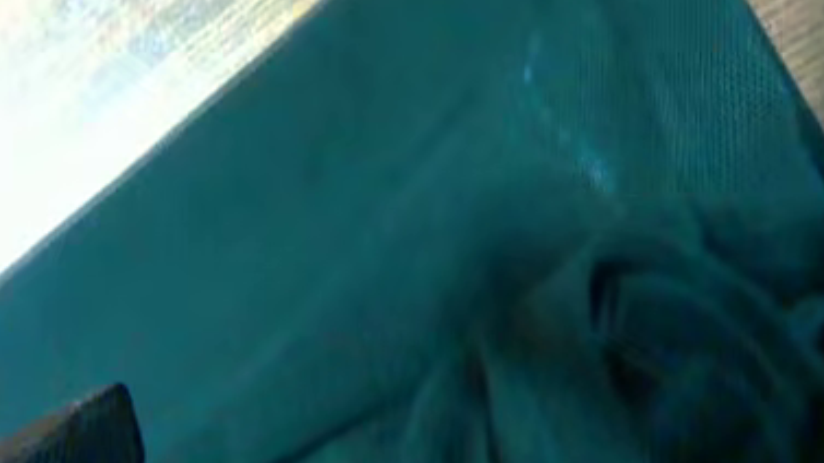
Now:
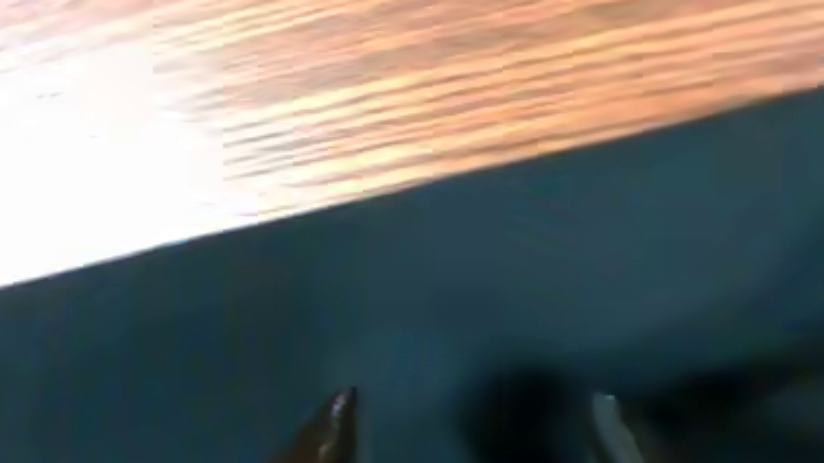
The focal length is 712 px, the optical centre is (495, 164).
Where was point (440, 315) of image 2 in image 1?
[219, 187]
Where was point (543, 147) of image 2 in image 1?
[249, 62]
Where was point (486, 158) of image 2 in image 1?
[223, 82]
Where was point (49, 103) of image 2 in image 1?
[23, 144]
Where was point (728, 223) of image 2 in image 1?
[349, 66]
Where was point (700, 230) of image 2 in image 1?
[335, 77]
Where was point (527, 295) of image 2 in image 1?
[259, 157]
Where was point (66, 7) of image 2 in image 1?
[20, 85]
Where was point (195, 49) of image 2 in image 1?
[80, 81]
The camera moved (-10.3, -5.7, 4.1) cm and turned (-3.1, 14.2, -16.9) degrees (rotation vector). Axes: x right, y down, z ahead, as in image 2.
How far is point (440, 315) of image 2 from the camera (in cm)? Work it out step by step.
Match in image 1: (219, 187)
Lens distortion: small
With the camera's turn undone = (219, 187) rotated by (3.1, -14.2, 16.9) degrees = (3, 28)
Disparity in x = 3 - 440 = -437 px
Pixels from centre = 3 - 495 = -492 px
Depth = (focal length × move right - pixels from centre × move ahead) / disparity = (712 × (-10.3) - (-492) × 4.1) / (-437) = (-7333.6 - (-2017.2)) / (-437) = -5316.4 / (-437) = 12.2 cm
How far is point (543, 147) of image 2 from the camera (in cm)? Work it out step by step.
Match in image 1: (249, 62)
Lens distortion: small
With the camera's turn undone = (249, 62) rotated by (3.1, -14.2, 16.9) degrees = (81, -97)
Disparity in x = 81 - 543 = -462 px
Pixels from centre = 81 - 495 = -414 px
Depth = (focal length × move right - pixels from centre × move ahead) / disparity = (712 × (-10.3) - (-414) × 4.1) / (-462) = (-7333.6 - (-1697.4)) / (-462) = -5636.2 / (-462) = 12.2 cm
